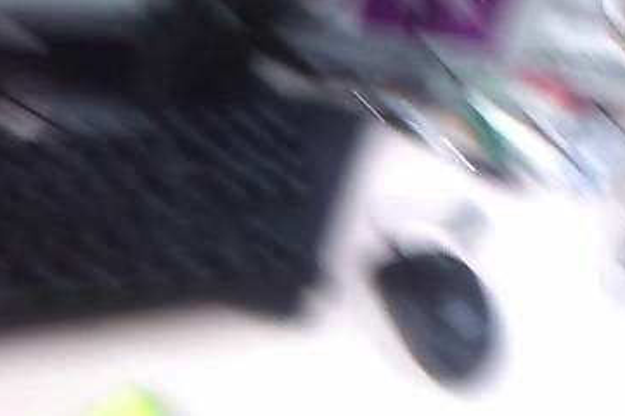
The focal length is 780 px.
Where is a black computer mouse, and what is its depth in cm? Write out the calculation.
Pixel: (435, 297)
Edges: (412, 253), (474, 371)
Size in pixels = √((474 − 412)² + (371 − 253)²) = 133 px
Actual size ≈ 7.9 cm
Depth = focal length × actual size ÷ size in pixels = 780 × 7.9 ÷ 133 = 46.3 cm
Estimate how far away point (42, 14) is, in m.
0.563
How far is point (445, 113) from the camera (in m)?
0.618
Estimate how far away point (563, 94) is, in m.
0.643
